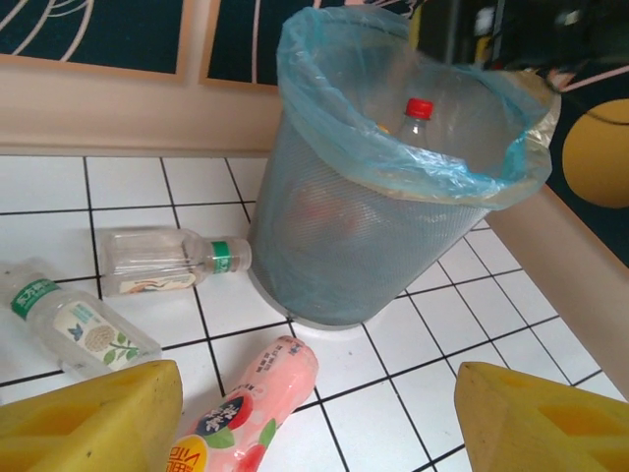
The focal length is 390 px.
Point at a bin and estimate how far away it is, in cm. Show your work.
Pixel: (373, 246)
Edge pixels: (271, 154), (531, 194)
Size in the image = √((531 − 271)² + (194 − 154)²) = 263 px
True size ≈ 23.4 cm
Depth = focal length × true size / size in the image = 390 × 23.4 / 263 = 34.7 cm
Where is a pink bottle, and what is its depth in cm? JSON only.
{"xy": [257, 408], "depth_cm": 34.1}
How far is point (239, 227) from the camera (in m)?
0.55
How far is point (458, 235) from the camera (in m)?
0.36
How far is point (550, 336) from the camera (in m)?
0.63
